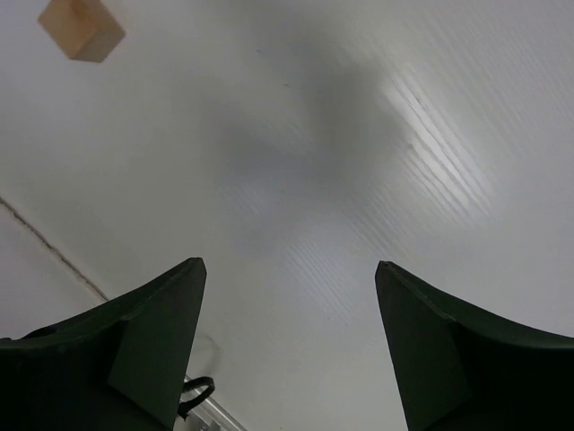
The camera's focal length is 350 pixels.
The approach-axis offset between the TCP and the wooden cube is 15 cm.
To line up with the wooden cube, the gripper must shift left.
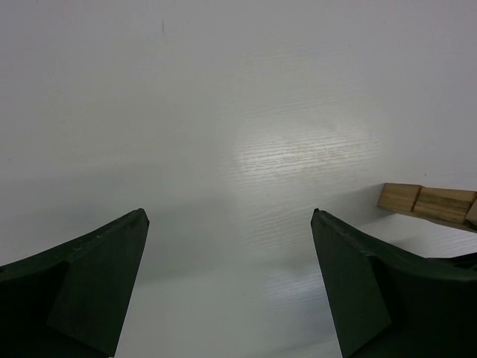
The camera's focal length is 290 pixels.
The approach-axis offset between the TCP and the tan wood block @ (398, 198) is 11 cm.
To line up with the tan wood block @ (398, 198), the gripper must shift right.
